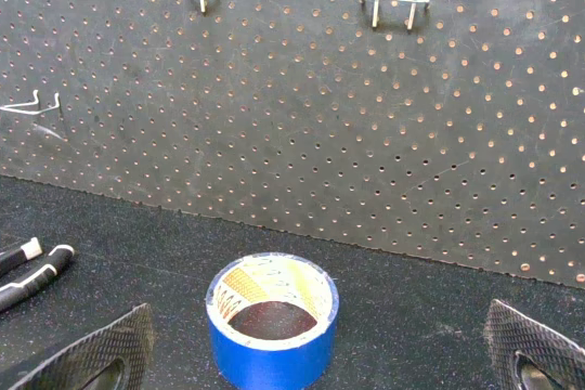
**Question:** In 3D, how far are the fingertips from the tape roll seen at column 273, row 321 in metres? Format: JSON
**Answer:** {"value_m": 0.202}

